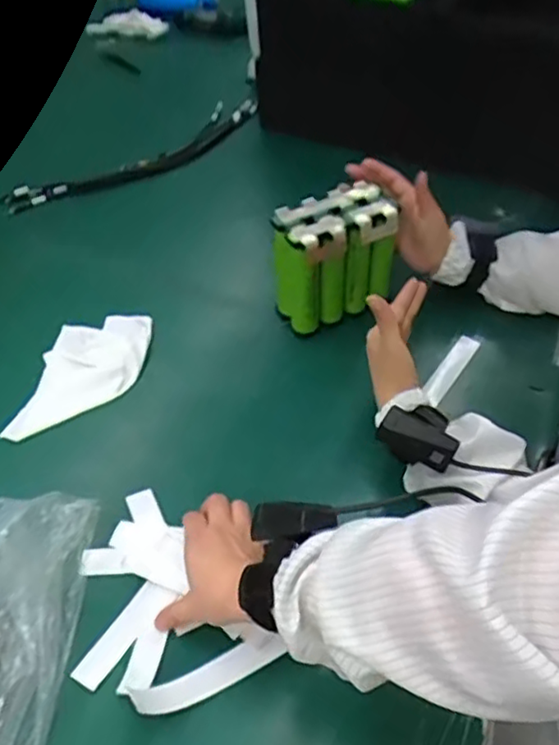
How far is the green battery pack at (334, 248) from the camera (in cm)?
77.5
